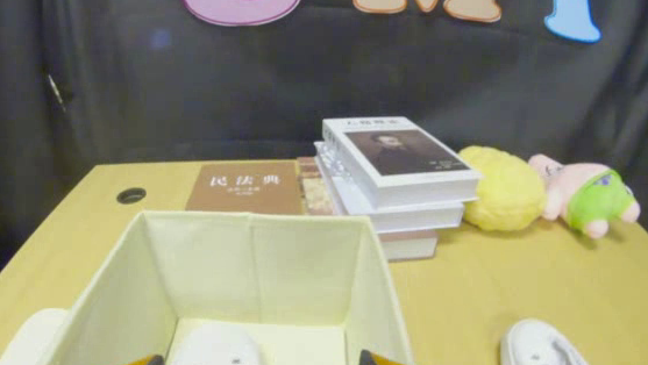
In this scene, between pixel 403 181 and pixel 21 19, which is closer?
pixel 403 181

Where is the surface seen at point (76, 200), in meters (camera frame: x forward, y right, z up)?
(0.648, -0.491, -0.032)

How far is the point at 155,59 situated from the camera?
0.787m

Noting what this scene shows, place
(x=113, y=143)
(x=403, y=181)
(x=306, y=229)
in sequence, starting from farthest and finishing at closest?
(x=113, y=143) → (x=403, y=181) → (x=306, y=229)

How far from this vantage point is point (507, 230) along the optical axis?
1.794 feet

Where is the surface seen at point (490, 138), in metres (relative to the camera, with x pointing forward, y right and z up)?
(0.909, 0.427, 0.134)

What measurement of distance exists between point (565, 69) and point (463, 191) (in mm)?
638

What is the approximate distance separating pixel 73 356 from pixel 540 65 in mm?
1050

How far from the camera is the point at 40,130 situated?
0.723 meters

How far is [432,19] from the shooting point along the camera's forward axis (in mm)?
775

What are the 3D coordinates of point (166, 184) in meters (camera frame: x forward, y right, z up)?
(0.702, -0.305, 0.000)

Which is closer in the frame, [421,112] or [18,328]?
[18,328]

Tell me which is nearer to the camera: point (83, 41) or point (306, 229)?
point (306, 229)

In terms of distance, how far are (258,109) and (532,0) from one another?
0.762 meters

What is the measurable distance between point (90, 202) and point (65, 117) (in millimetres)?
342

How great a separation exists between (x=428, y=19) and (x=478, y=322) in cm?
71.8

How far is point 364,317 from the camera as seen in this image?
27.4cm

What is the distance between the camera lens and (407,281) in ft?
1.522

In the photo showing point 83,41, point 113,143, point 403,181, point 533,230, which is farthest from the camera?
point 113,143

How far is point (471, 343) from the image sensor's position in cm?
37.4

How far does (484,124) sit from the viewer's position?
35.17 inches

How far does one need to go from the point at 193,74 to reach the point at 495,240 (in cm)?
73.0

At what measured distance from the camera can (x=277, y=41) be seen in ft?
2.607
